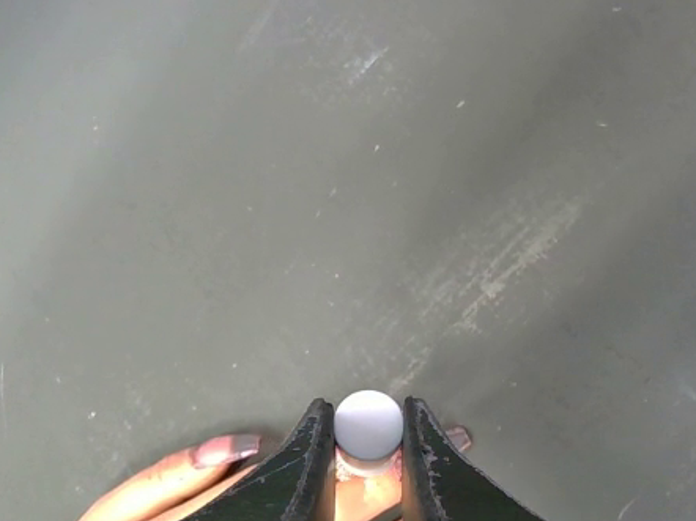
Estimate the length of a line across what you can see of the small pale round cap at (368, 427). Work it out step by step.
Real span ≈ 1.9 cm
Edge pixels: (368, 391), (368, 474)
Apparent span = 474 - 391 = 83 px
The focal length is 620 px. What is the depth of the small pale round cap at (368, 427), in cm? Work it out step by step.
Distance from the camera = focal length × real span / apparent span = 620 × 1.9 / 83 = 14.2 cm
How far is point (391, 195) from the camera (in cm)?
18.5
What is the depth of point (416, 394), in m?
0.19
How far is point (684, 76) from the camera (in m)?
0.15
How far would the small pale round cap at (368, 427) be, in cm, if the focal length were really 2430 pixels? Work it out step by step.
Distance from the camera = focal length × real span / apparent span = 2430 × 1.9 / 83 = 55.6 cm
